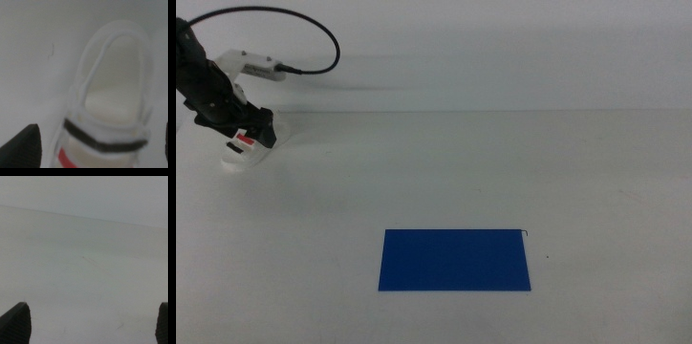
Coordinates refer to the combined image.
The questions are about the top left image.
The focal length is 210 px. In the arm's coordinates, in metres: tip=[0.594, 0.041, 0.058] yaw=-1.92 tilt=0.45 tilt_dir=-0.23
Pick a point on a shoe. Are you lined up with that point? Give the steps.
Shoe: pixel (110, 102)
Where the gripper would land: (106, 135)
Gap right in the image: about 0.004 m
Gap up in the image: about 0.018 m
Image right, in the arm's axes = (cos(yaw), sin(yaw)) = (cos(-1.92), sin(-1.92)) = (-0.342, -0.940)
Image up, in the arm's axes = (-sin(yaw), cos(yaw)) = (0.940, -0.342)
Move = gap right * image right + gap up * image up = 0.004 * (-0.342, -0.940) + 0.018 * (0.940, -0.342) = (0.016, -0.010) m
Goal = tip + move = (0.594, 0.041) + (0.016, -0.010) = (0.610, 0.031) m
Length of the move = sqrt(0.016^2 + (-0.010)^2) = 0.019 m
Lined up (within 0.02 m)? 0.019 < 0.02, so yes
